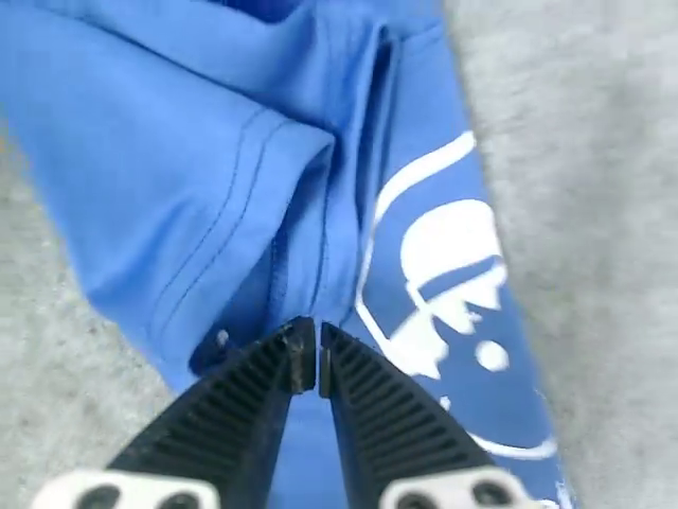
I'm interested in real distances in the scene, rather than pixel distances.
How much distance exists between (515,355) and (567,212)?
0.06 metres

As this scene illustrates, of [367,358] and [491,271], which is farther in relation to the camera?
[491,271]

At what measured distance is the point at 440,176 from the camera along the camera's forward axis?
5.97 inches

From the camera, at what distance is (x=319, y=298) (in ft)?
0.50

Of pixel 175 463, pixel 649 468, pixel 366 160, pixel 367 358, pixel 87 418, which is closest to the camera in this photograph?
pixel 175 463

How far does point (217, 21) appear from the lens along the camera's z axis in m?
0.12

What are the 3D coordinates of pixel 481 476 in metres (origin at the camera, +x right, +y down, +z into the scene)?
(0.021, 0.035, 0.076)

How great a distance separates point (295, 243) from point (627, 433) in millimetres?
171

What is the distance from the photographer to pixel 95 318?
17.4 centimetres

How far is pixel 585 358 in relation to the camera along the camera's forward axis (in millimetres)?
191

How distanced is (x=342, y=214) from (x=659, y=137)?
10.8 cm

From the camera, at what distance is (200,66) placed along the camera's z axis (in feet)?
0.42

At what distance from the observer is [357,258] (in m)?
0.15

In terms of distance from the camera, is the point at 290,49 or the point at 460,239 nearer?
the point at 290,49

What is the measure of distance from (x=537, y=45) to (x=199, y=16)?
97 mm

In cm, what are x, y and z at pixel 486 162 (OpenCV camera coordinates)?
(4.5, -3.0, 15.8)

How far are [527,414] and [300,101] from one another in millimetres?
142

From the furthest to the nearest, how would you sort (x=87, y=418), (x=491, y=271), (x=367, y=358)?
(x=87, y=418) → (x=491, y=271) → (x=367, y=358)

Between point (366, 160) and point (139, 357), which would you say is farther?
point (139, 357)

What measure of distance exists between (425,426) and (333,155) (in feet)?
0.27

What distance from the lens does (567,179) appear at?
161mm

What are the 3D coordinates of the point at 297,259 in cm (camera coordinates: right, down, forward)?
(-1.7, 0.1, 14.9)

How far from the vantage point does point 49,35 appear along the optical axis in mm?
122
